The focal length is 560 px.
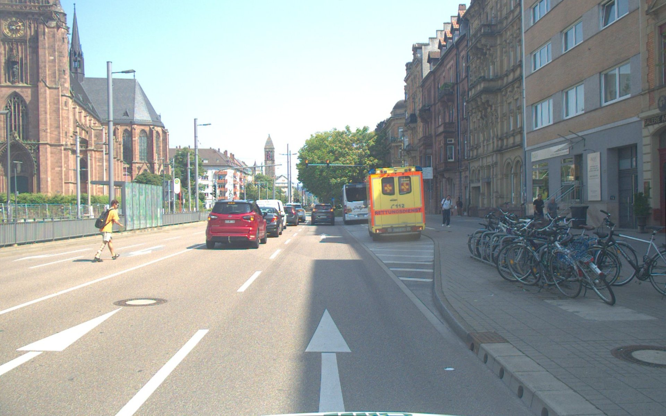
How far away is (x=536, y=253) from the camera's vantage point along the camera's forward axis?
9252mm

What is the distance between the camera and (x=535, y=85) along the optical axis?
34.5 metres

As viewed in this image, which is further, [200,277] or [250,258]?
[250,258]

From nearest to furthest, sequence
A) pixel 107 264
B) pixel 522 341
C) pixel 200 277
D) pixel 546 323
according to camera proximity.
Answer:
pixel 522 341 → pixel 546 323 → pixel 200 277 → pixel 107 264

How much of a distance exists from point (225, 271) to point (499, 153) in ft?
105

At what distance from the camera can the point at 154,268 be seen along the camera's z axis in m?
13.3

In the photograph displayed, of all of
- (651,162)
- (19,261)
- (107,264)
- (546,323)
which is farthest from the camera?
(651,162)

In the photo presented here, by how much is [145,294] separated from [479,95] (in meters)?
36.5

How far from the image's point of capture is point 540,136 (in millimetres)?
33869

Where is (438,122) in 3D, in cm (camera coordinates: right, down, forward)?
(1135, -887, 6344)

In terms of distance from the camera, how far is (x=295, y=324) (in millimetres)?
7210

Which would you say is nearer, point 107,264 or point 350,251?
point 107,264

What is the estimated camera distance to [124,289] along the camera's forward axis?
32.7 feet

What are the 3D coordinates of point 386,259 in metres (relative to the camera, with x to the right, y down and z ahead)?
(1.32, 1.44, 15.31)

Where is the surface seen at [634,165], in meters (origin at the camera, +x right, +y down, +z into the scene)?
(13.20, -1.65, 24.97)

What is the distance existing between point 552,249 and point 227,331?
5.19 m

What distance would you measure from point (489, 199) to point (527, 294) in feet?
120

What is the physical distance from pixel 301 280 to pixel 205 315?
12.3 ft

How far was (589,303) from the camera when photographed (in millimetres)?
7878

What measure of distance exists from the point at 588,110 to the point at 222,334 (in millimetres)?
25979

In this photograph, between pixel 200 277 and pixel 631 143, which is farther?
pixel 631 143

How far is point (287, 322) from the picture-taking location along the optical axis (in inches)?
285

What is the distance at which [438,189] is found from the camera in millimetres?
63799
